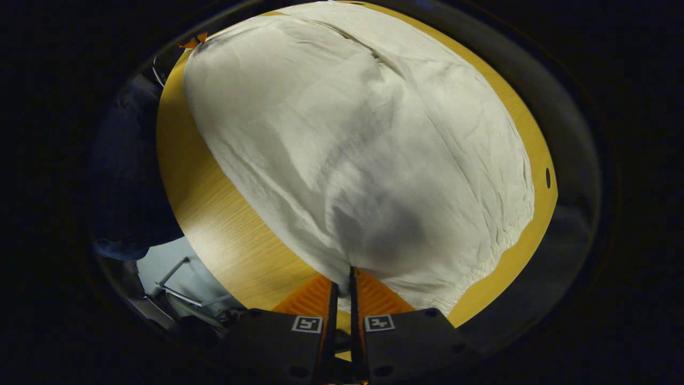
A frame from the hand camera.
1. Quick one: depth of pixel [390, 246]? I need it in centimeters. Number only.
12.4
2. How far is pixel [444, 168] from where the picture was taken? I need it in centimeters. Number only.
12.2
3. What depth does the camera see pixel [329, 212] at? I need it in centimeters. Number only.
11.9
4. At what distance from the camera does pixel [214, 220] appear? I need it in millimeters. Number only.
117
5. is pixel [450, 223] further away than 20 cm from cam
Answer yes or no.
no
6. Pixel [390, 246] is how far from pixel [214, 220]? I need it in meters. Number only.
0.151
